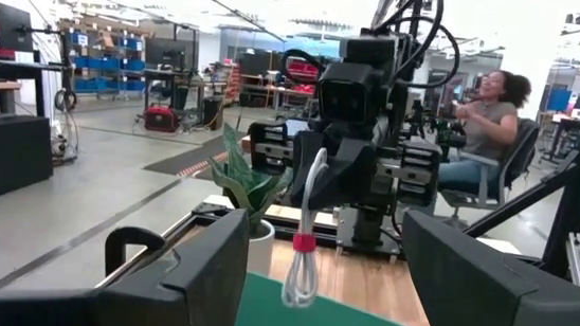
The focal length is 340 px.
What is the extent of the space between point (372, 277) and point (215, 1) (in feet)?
16.943

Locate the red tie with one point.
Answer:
(304, 242)

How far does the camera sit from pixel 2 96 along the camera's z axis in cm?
330.1

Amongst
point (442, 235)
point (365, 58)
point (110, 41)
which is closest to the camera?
point (442, 235)

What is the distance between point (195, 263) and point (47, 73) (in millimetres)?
4566

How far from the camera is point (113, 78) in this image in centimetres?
534.7

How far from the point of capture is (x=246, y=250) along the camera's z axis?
97 millimetres

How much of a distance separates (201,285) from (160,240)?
1.940 feet

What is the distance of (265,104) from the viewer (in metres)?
5.369

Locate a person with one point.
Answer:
(482, 124)

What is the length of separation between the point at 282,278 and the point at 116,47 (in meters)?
5.624

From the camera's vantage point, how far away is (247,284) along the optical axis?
1.245 feet

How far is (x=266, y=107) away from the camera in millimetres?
5385

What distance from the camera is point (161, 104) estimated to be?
537.5 cm

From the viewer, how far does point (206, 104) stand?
5413 mm

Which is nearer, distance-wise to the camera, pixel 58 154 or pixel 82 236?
pixel 82 236

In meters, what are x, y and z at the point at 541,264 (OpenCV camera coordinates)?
(0.494, 0.199, 0.643)

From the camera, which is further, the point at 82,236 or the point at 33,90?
the point at 33,90

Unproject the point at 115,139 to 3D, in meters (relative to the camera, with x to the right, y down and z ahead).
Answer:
(-2.381, -0.325, 4.780)
